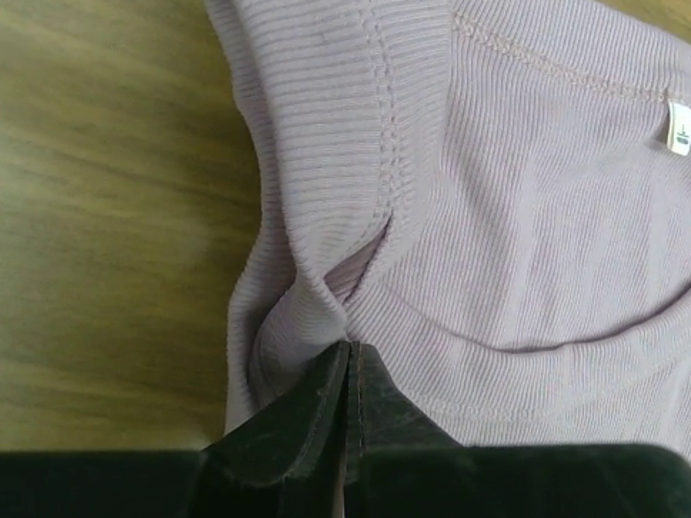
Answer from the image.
How much distance lies between the surface at (137,93) and the surface at (234,173), point to point?
1.0 inches
What's the distance to the surface at (229,277) from the camera position?
5.4 inches
Can the camera see the neckline right now? Write 1 for yes and 0 for no.
1
